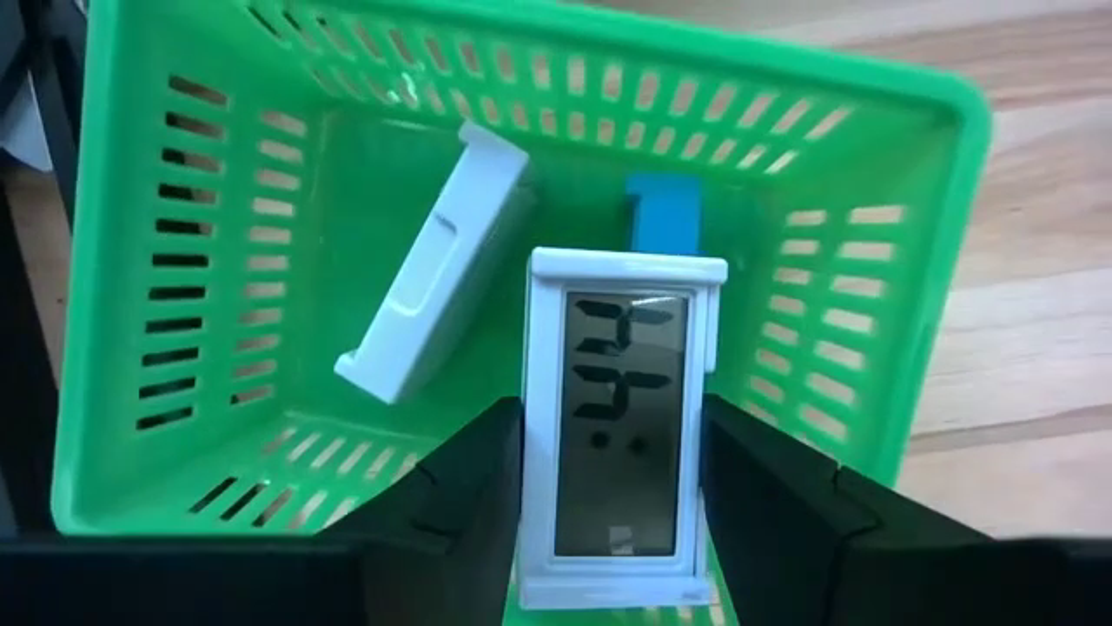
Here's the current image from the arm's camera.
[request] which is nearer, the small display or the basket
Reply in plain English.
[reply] The small display is closer.
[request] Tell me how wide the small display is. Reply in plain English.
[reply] Best guess: 2.0 centimetres.
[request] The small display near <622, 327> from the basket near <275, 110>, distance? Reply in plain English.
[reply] approx 10.2 centimetres
